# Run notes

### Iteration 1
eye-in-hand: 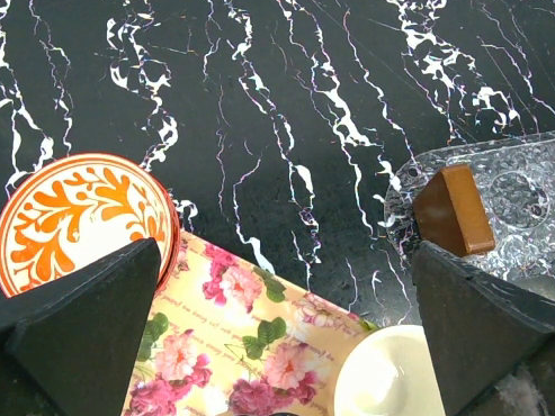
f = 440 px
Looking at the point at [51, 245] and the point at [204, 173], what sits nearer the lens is the point at [51, 245].

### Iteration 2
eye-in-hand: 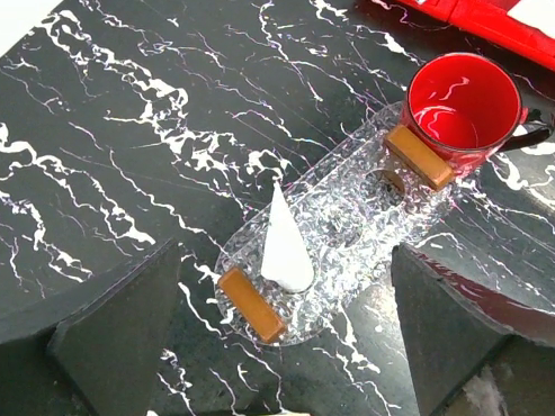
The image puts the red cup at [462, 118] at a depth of 16.1 inches.
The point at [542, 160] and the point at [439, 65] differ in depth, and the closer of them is the point at [439, 65].
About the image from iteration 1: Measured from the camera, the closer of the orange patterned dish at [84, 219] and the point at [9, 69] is the orange patterned dish at [84, 219].
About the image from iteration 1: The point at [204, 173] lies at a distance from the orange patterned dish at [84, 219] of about 3.9 inches.
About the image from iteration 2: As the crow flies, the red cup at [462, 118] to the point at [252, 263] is 9.6 inches.
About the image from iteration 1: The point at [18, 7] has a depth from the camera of 16.7 inches.
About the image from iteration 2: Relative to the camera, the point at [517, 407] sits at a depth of 2.7 inches.
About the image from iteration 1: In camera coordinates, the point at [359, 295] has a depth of 13.5 inches.
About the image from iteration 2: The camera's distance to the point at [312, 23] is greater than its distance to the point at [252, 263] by 5.4 inches.
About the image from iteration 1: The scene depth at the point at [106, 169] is 12.0 inches.
